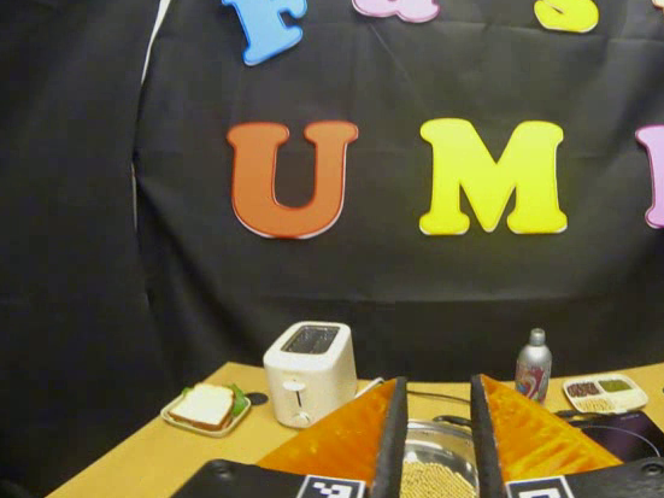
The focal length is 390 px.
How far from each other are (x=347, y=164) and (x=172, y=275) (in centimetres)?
55.3

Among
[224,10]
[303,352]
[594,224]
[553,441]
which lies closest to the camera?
[553,441]

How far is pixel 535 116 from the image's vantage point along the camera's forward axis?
2.520 ft

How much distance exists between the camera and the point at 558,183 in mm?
762

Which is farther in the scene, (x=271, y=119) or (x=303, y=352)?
(x=271, y=119)

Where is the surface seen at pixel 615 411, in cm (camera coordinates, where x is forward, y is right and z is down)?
(47.7, 45.0, 34.4)

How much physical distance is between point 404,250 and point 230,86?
0.65 meters

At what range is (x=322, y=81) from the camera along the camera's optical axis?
0.86 m

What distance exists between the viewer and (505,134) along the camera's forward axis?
2.595 ft

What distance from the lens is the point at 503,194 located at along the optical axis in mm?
802

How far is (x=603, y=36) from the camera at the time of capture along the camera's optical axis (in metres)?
0.68

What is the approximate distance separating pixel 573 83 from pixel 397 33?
475 mm

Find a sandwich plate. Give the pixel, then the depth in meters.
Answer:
(205, 408), 0.608 meters

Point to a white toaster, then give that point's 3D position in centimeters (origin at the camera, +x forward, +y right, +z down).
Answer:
[311, 373], at (57.5, -4.2, 21.7)

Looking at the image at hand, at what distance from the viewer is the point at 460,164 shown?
0.82 metres

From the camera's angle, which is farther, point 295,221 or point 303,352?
point 295,221

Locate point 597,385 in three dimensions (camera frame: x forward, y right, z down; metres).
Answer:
(0.585, 0.490, 0.329)

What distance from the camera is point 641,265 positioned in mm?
694

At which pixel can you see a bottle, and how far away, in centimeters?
(534, 365), 55.6 centimeters

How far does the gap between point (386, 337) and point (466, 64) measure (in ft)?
2.54

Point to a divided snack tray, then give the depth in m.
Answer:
[604,393], 0.546 m
